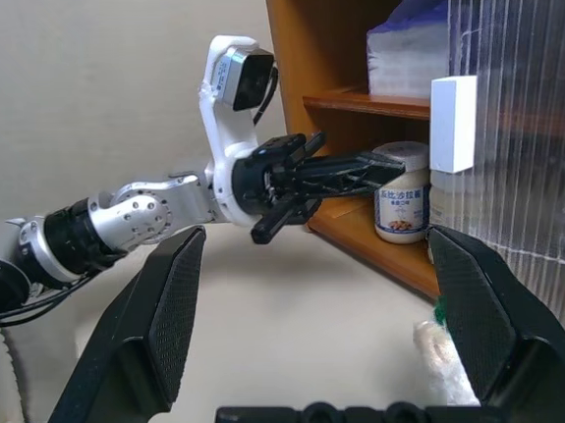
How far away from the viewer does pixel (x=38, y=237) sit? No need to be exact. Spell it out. Thirty centimetres
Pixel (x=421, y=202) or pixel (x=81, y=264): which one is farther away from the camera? Pixel (x=421, y=202)
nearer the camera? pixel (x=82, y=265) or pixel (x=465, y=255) Pixel (x=465, y=255)
